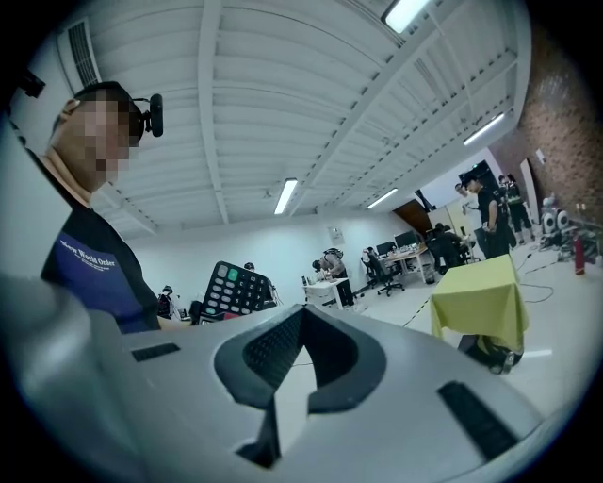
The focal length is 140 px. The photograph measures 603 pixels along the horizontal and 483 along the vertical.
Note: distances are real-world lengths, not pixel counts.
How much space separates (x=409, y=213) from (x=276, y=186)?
586.6 centimetres

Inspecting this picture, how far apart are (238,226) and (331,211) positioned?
2713 millimetres

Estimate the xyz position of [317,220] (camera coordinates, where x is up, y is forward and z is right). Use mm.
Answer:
(518, 4166, 415)

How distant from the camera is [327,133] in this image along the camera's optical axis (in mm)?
1754

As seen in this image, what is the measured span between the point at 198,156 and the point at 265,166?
1009 mm

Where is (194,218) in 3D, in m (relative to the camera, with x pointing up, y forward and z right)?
(0.448, 2.813, -2.505)

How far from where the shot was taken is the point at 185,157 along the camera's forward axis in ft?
4.613

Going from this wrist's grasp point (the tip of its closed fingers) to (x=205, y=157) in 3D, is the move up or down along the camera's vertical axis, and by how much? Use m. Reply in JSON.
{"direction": "up", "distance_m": 1.148}

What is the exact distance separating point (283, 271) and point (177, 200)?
2713 millimetres

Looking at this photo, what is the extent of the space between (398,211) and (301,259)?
5.049 meters

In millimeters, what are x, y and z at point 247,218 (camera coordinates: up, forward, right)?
(496, 3484, -1424)

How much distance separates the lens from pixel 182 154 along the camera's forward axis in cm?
134.7

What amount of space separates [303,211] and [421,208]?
5008 mm

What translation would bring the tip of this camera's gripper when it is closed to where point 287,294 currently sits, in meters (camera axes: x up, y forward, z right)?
(-1.320, 3.174, -0.358)

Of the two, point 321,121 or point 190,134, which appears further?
point 321,121

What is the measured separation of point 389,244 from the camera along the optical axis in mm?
4021

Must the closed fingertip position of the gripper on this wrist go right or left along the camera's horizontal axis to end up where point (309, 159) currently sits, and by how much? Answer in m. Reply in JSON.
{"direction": "right", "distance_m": 0.117}

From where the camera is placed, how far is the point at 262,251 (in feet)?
11.077

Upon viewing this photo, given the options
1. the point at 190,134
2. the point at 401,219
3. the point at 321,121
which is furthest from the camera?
the point at 401,219

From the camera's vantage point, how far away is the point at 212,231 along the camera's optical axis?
310.5 centimetres

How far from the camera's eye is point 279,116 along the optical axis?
1.348 metres

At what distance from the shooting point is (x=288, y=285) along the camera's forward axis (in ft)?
10.992

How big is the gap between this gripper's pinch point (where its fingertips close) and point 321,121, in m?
2.126

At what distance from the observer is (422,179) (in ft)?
11.207

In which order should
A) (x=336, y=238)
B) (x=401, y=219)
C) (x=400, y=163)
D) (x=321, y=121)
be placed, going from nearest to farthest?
(x=321, y=121) < (x=400, y=163) < (x=336, y=238) < (x=401, y=219)

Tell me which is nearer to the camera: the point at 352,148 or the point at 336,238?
the point at 352,148

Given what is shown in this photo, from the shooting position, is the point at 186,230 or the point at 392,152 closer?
the point at 392,152
